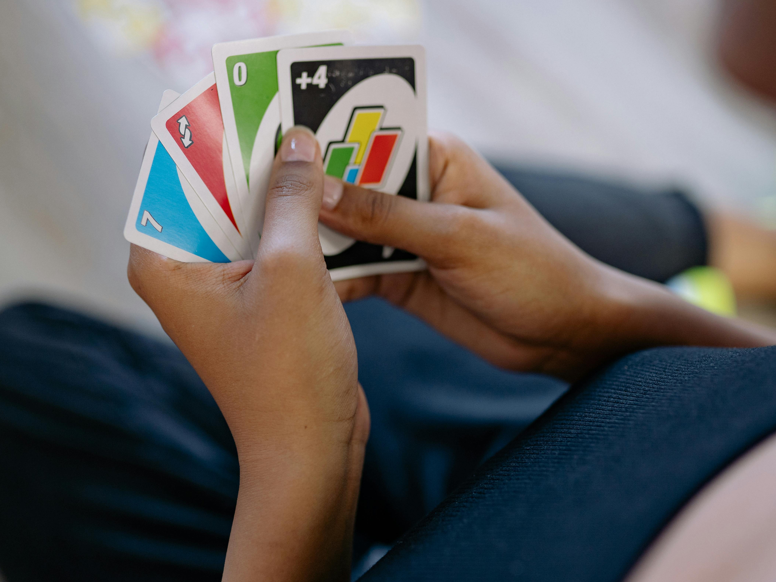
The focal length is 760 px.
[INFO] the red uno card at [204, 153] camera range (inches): 11
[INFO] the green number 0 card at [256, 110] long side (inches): 3
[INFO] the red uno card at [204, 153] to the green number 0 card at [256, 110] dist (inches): 1
